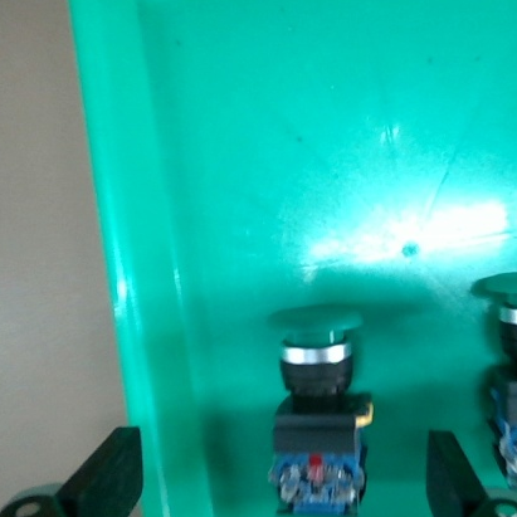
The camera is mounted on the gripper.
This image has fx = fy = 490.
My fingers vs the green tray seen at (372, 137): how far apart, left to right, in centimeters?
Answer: right by 3.4 cm
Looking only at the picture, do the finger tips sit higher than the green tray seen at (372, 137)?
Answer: no
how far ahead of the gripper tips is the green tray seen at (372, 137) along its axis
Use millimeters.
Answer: 62 mm
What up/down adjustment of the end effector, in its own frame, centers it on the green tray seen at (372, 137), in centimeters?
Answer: up by 10.9 cm
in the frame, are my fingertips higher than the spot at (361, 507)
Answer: yes
